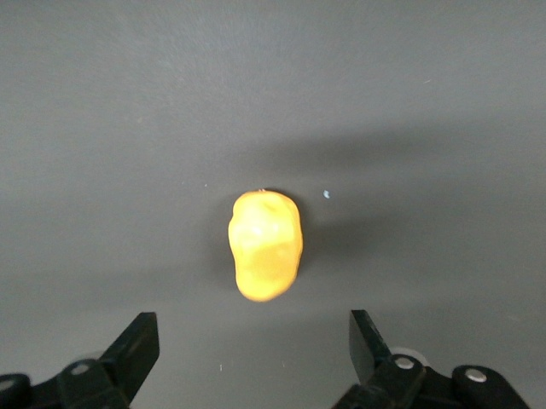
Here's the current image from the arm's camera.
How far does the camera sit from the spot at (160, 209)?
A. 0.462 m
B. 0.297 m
B. 0.297 m
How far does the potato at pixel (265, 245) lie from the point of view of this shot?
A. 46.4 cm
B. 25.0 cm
B. 25.0 cm
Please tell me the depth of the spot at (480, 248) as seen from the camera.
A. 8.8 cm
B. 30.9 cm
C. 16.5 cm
B. 30.9 cm
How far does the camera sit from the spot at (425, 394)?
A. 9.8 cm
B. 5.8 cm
A. 9.8 cm
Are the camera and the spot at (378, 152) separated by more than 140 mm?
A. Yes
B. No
A. Yes
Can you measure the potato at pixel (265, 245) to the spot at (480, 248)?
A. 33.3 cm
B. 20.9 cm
B. 20.9 cm
